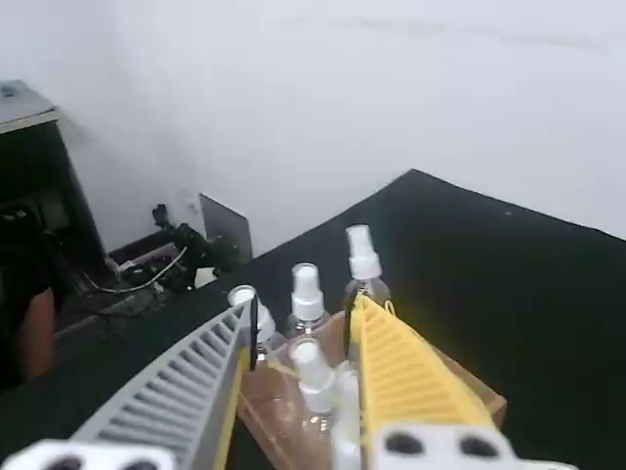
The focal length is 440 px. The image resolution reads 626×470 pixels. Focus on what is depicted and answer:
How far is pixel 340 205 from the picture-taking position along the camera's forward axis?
969 mm

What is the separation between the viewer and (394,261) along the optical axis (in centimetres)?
59.4

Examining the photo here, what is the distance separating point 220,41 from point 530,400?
94.3cm

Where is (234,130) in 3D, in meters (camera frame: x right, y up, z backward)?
(-0.171, 0.253, -1.153)

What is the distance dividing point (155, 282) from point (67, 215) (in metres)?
0.371

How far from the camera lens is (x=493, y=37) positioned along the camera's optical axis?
0.602 metres

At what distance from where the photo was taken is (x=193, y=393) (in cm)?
9.1

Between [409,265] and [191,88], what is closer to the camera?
[409,265]

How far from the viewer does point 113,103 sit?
1491mm

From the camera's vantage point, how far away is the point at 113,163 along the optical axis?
62.68 inches

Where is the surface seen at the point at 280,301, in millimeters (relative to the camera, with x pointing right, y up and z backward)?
(-24, -87, -531)

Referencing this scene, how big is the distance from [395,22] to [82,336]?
1.292m

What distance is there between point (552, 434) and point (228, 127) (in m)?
0.990

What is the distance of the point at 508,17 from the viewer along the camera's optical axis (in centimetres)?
57.8

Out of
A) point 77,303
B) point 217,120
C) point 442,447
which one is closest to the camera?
point 442,447

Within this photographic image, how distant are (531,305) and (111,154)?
145.8 cm

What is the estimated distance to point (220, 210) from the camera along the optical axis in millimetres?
1420

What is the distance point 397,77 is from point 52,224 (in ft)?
4.242

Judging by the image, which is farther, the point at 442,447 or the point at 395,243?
the point at 395,243

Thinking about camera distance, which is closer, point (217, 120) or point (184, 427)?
point (184, 427)

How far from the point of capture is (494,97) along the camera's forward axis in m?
0.635

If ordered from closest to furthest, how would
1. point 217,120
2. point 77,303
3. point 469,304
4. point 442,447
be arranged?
1. point 442,447
2. point 469,304
3. point 217,120
4. point 77,303

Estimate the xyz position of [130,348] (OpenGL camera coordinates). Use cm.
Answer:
(-18.4, -13.0, -48.4)
